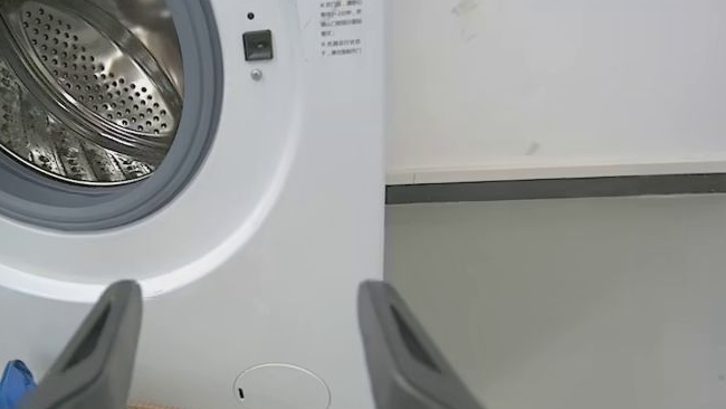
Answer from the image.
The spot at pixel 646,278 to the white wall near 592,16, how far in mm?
434 mm
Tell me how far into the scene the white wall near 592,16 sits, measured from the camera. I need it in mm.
1025 mm
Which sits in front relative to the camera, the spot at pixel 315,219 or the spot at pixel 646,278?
the spot at pixel 315,219
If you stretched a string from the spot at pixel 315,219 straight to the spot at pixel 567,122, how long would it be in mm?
744 mm
